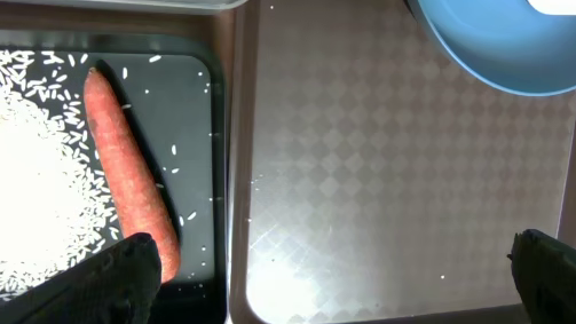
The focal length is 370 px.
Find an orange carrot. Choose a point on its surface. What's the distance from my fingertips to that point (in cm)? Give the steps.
Where the fingertips would meet: at (329, 251), depth ≈ 9.5 cm
Orange carrot: at (137, 199), depth ≈ 21.6 cm
Forward = object depth − fingertip depth = 21.6 − 9.5 = 12.1 cm
Right of the fingertips ≈ -11.3 cm
Down from the fingertips ≈ 1.3 cm
Total distance = √(forward² + right² + down²) = √(12.1² + (-11.3)² + 1.3²) = 16.6 cm
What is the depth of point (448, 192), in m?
0.294
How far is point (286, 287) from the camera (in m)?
0.270
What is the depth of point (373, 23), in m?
0.261
